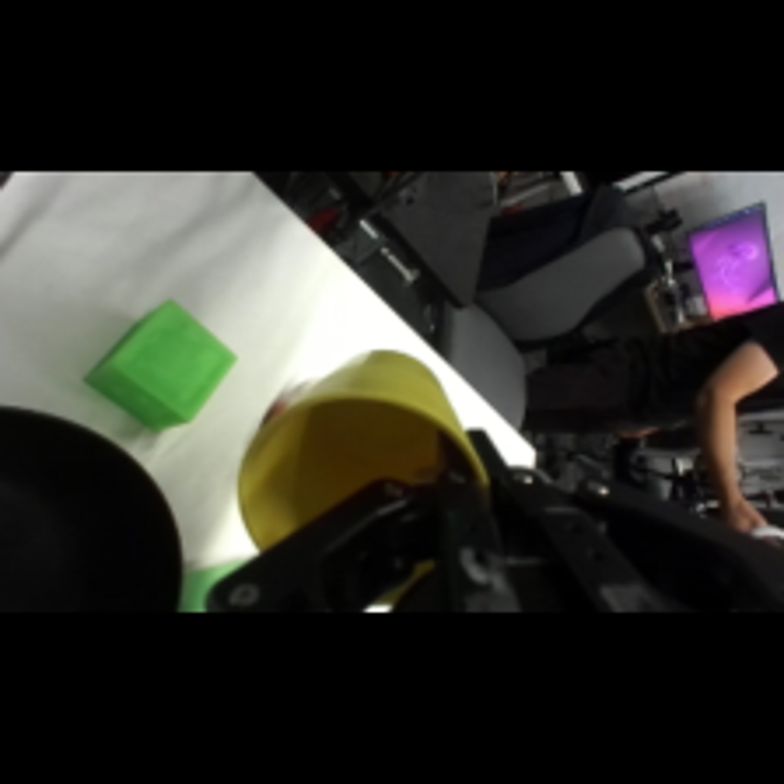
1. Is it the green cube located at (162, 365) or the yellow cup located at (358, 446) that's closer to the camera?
The yellow cup, it seems.
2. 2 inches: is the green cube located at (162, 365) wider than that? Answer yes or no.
yes
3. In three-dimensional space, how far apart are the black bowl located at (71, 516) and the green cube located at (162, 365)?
Around 4 inches, point to point.
